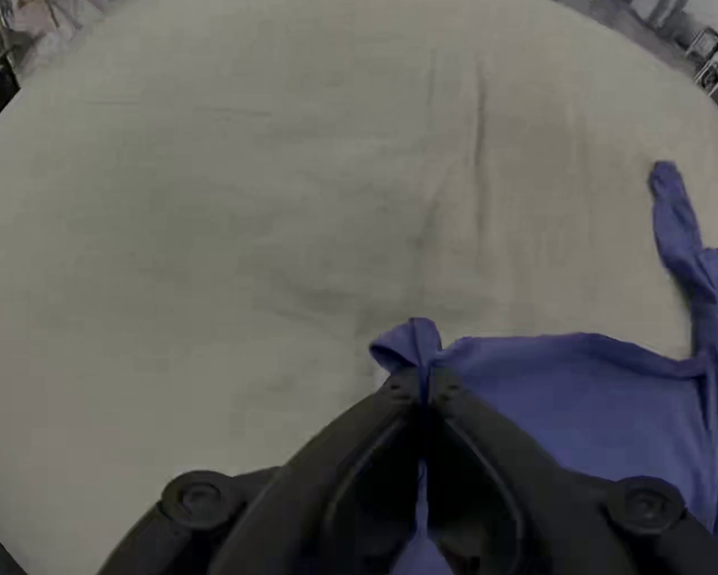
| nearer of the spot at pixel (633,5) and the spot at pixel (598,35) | the spot at pixel (598,35) |
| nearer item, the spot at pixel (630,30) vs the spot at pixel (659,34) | the spot at pixel (630,30) |
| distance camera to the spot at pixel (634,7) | 2.70 m |
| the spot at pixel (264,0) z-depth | 0.40 m |
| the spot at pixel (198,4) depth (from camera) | 0.40 m |
